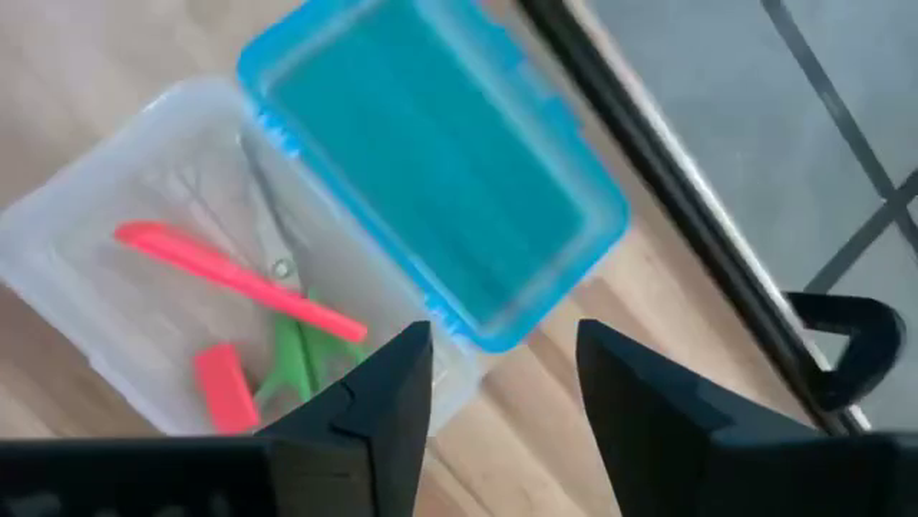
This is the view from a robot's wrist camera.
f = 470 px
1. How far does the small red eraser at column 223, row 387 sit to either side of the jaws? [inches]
left by 5.6
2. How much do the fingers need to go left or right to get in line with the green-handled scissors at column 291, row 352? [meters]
left by 0.107
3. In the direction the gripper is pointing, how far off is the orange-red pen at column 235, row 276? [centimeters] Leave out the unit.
13.4
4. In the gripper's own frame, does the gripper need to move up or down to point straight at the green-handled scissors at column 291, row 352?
down
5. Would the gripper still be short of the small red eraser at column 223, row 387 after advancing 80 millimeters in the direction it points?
yes
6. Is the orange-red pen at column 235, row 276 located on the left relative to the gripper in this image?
yes
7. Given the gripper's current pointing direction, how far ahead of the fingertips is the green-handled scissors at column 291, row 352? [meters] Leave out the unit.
0.127
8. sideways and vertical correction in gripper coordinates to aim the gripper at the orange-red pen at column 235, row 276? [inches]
left by 5.3; down by 1.6
